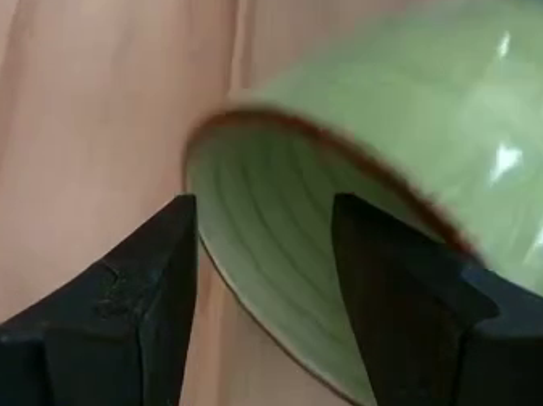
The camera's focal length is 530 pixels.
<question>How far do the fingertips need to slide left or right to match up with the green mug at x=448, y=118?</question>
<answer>3.3 cm right</answer>
